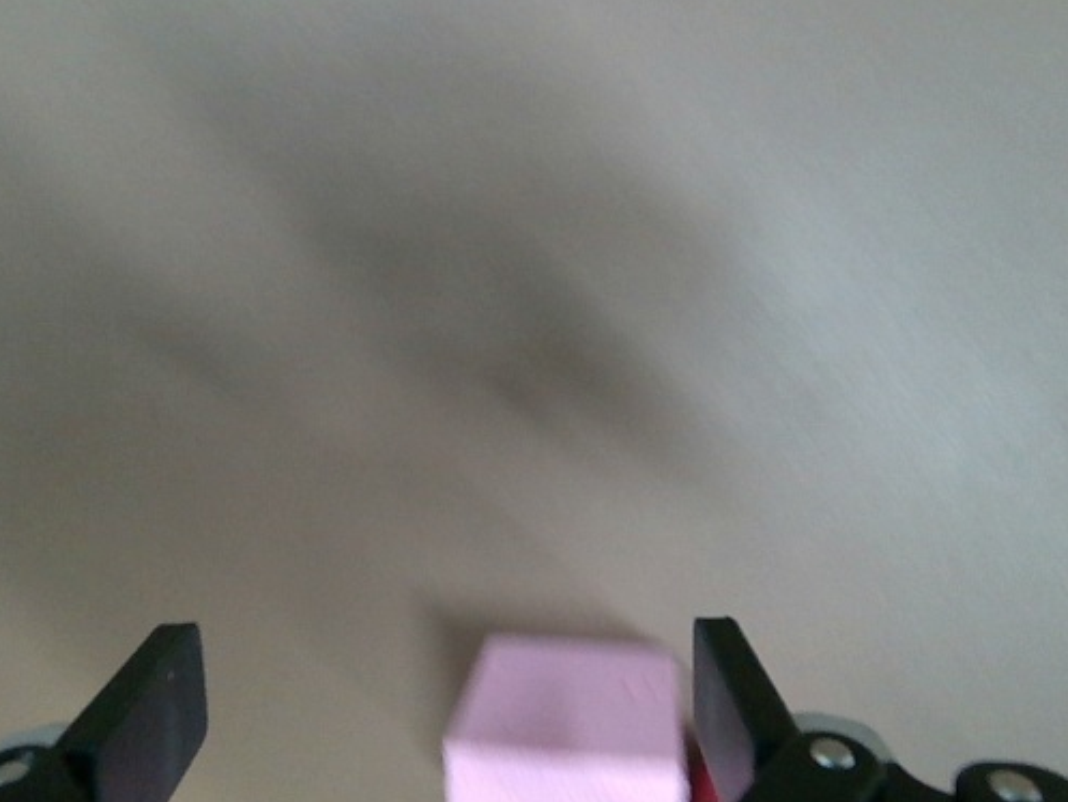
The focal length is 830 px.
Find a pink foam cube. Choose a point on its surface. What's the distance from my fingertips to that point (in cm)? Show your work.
Where the fingertips would meet: at (451, 633), depth ≈ 16.4 cm
Pink foam cube: at (566, 734), depth ≈ 21.3 cm
Forward = object depth - fingertip depth = 21.3 - 16.4 = 4.9 cm
Right of the fingertips ≈ 2.6 cm
Down from the fingertips ≈ 4.4 cm
Straight-line distance = √(forward² + right² + down²) = √(4.9² + 2.6² + 4.4²) = 7.1 cm
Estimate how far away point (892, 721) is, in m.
0.249
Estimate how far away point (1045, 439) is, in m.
0.233
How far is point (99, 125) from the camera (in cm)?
27.8
